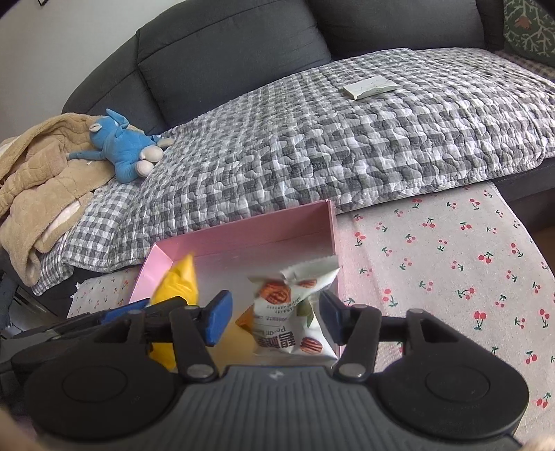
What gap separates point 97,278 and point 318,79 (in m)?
0.652

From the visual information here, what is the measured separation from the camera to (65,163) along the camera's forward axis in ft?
2.075

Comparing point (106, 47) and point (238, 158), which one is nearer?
point (238, 158)

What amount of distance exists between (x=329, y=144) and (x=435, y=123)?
14.6 cm

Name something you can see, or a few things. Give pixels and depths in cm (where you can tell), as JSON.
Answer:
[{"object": "white pecan snack packet", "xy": [295, 312]}, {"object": "beige blanket", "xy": [38, 184]}, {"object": "cherry-print tablecloth", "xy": [451, 260], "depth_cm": 20.9}]

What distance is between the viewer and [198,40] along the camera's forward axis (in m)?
0.588

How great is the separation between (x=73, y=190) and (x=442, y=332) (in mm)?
848

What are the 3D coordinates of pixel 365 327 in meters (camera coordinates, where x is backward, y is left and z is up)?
(-0.078, -0.030, -0.030)

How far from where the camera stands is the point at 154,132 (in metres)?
0.755

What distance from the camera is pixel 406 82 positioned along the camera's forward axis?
333 millimetres

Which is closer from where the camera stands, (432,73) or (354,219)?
(354,219)

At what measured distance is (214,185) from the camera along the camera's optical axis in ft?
1.167

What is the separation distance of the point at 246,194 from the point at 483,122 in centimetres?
34.1

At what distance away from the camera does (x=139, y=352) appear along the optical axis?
0.058 meters

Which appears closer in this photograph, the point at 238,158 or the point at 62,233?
the point at 238,158

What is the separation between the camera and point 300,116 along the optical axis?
1.209ft

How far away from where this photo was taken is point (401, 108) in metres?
0.284

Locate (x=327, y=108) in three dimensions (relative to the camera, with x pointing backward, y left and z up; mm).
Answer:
(-350, -78, 191)
